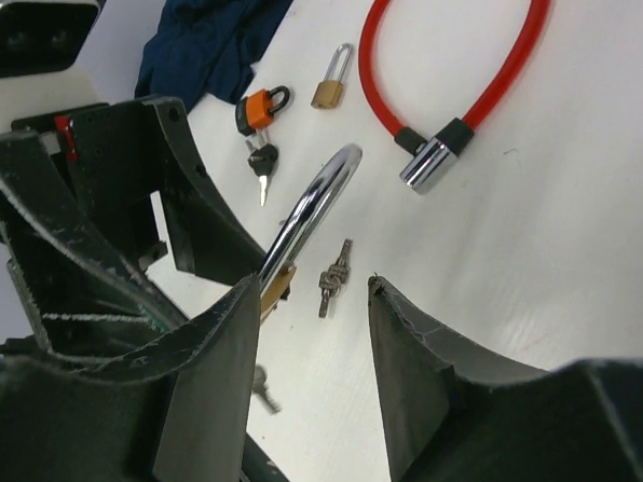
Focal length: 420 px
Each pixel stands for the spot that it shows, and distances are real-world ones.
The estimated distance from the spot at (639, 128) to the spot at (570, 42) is 0.082 metres.
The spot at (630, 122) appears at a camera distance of 0.252 metres.
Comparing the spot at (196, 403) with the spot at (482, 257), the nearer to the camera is the spot at (196, 403).
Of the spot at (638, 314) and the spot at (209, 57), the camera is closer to the spot at (638, 314).
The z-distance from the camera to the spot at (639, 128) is 0.248 metres.
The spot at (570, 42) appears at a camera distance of 0.287 metres.
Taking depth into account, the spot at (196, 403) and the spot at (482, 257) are 0.260 metres apart.
